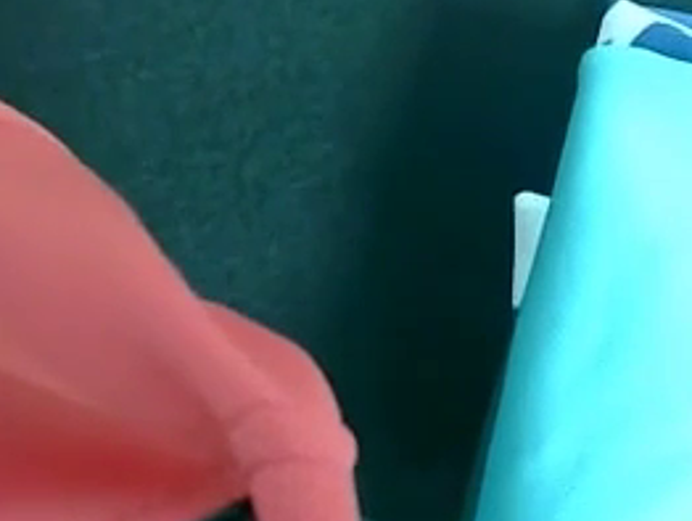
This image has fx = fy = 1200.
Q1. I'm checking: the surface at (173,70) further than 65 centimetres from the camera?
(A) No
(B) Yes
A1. A

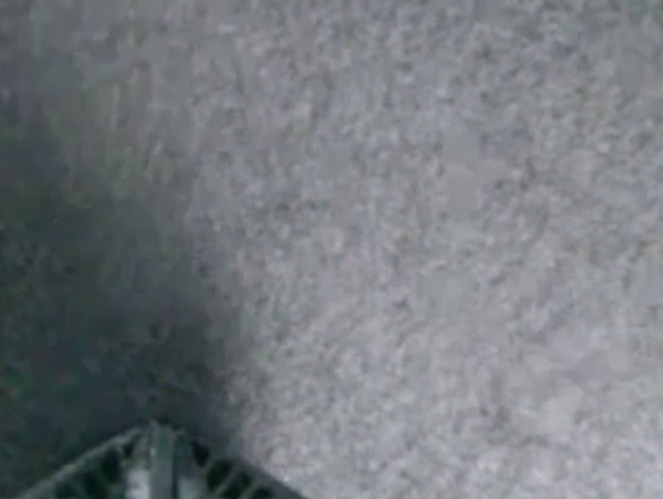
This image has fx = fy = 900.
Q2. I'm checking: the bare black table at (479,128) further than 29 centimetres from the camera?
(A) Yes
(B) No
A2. B

